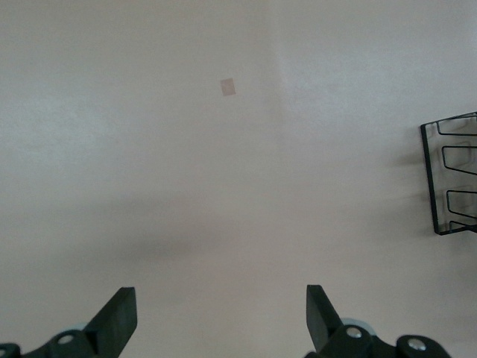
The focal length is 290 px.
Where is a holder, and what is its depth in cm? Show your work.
Position in the image: (429, 179)
Edge pixels: (448, 118), (458, 232)
Span in pixels = √((458 - 448)² + (232 - 118)²) = 114 px
True span ≈ 23.0 cm
Distance from the camera = focal length × true span / span in pixels = 290 × 23.0 / 114 = 58.5 cm
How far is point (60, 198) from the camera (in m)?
0.57
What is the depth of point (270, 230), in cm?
58.4
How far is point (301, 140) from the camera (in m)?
0.56
